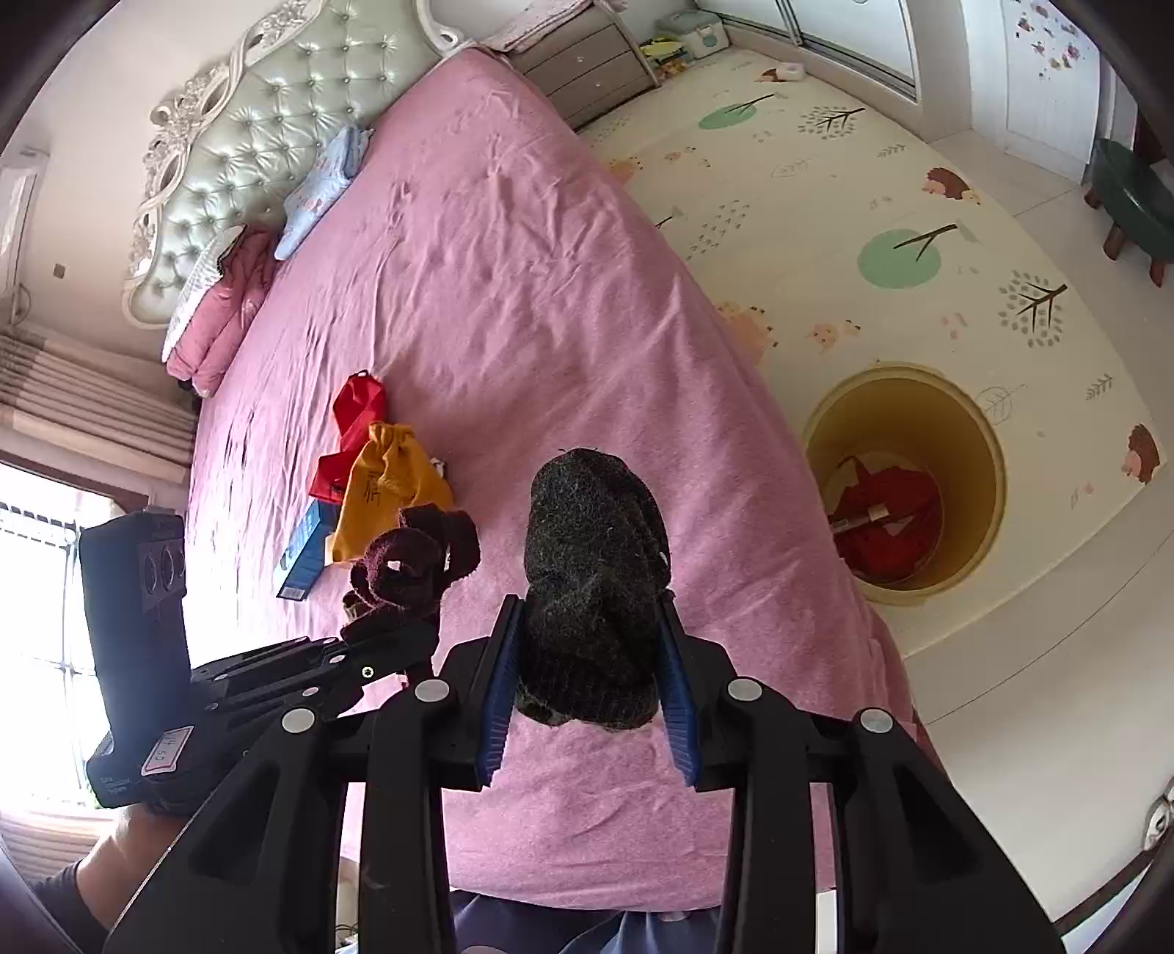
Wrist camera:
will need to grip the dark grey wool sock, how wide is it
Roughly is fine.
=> 35 mm
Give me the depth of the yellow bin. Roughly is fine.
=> 513 mm
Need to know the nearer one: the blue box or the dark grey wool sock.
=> the dark grey wool sock
